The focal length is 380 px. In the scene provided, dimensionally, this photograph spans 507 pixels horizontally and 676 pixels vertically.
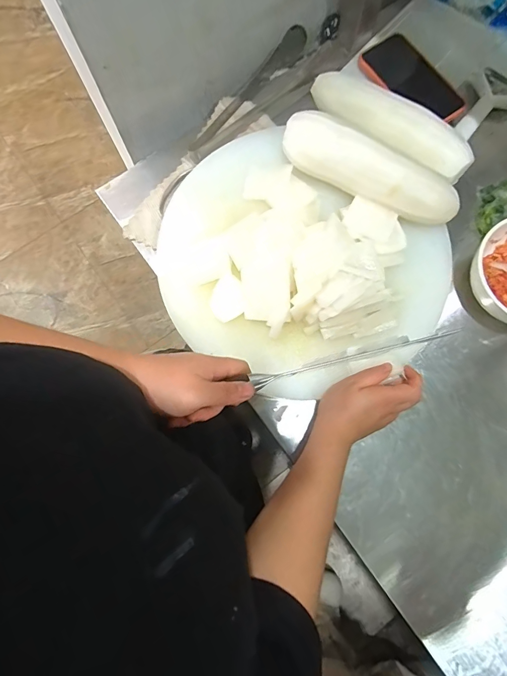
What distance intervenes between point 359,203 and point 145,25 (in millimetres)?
329

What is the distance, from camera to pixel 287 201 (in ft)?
1.609

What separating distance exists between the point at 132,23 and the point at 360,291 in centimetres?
40.7

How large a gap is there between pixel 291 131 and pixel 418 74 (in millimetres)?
301

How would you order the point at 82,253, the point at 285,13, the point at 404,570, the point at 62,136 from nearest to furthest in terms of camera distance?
1. the point at 404,570
2. the point at 285,13
3. the point at 82,253
4. the point at 62,136

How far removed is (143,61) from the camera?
47.1 cm

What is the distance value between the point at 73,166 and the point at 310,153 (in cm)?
141.8

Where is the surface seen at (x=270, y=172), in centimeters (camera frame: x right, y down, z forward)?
(2.3, -22.1, 50.2)

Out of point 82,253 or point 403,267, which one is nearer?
point 403,267

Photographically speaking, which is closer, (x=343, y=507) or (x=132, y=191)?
(x=343, y=507)

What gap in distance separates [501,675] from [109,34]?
0.837m

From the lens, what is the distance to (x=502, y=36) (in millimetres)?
597

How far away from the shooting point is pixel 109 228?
57.72 inches

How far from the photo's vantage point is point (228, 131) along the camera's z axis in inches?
21.75

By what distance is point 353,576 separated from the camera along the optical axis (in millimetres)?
1158

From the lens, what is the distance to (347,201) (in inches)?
19.05

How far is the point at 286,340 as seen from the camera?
454 mm

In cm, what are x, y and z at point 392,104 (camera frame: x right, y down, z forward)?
(18.5, -31.2, 50.3)

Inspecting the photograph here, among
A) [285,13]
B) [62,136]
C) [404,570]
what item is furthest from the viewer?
[62,136]

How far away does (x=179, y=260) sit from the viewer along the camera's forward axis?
19.40 inches

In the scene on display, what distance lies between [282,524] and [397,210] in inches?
15.11

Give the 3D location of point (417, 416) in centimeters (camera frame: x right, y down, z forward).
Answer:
(20.4, 9.7, 46.6)
